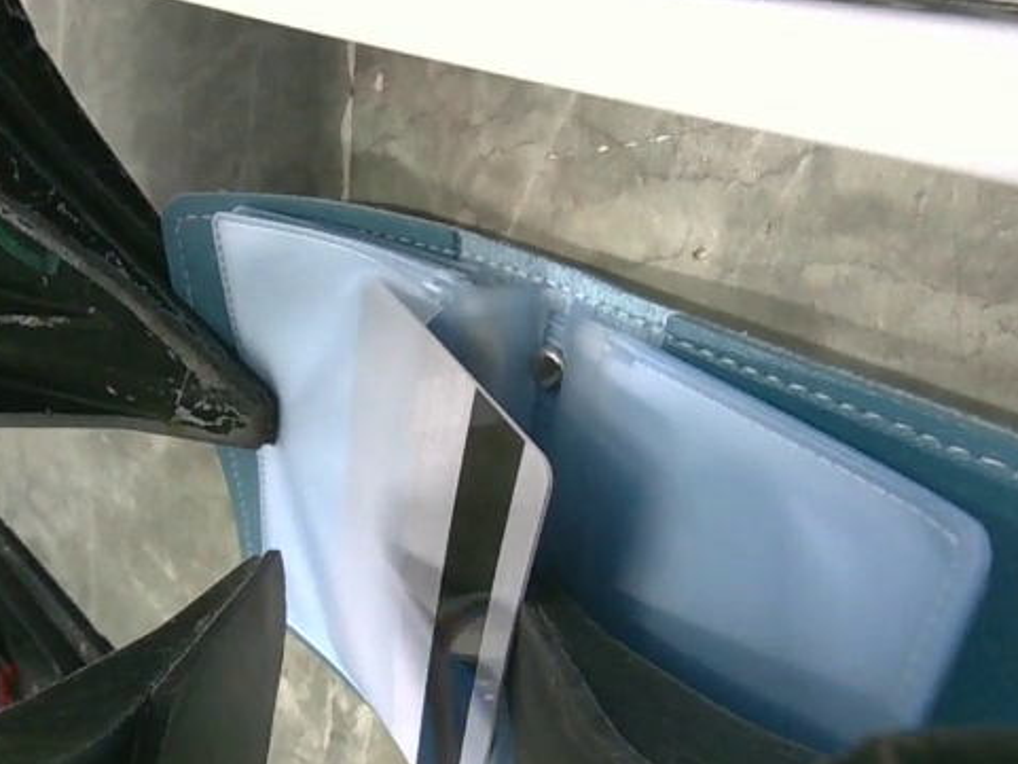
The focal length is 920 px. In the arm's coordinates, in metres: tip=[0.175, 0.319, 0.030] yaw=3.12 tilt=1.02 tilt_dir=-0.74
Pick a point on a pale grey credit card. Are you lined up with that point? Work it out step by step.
Pale grey credit card: pixel (422, 487)
Going straight down, the gripper lands at: (409, 570)
Error right in the picture ≈ 0.004 m
Error up in the picture ≈ 0.015 m
Picture right, in the arm's axes = (cos(yaw), sin(yaw)) = (cos(3.12), sin(3.12)) = (-1.000, 0.022)
Picture up, in the arm's axes = (-sin(yaw), cos(yaw)) = (-0.022, -1.000)
Move = error right * picture right + error up * picture up = 0.004 * (-1.000, 0.022) + 0.015 * (-0.022, -1.000) = (-0.004, -0.015) m
New position = tip + move = (0.175, 0.319) + (-0.004, -0.015) = (0.171, 0.304) m
Distance to move = sqrt((-0.004)^2 + (-0.015)^2) = 0.016 m
Lined up (within 0.02 m)? 0.016 < 0.02, so yes
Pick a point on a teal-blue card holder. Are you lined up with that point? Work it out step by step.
Teal-blue card holder: pixel (866, 551)
Going straight down, the gripper lands at: (409, 570)
Error right in the picture ≈ 0.069 m
Error up in the picture ≈ 0.021 m
Picture right, in the arm's axes = (cos(yaw), sin(yaw)) = (cos(3.12), sin(3.12)) = (-1.000, 0.022)
Picture up, in the arm's axes = (-sin(yaw), cos(yaw)) = (-0.022, -1.000)
Move = error right * picture right + error up * picture up = 0.069 * (-1.000, 0.022) + 0.021 * (-0.022, -1.000) = (-0.069, -0.019) m
New position = tip + move = (0.175, 0.319) + (-0.069, -0.019) = (0.106, 0.300) m
Distance to move = sqrt((-0.069)^2 + (-0.019)^2) = 0.072 m
Lined up (within 0.02 m)? 0.072 >= 0.02, so no
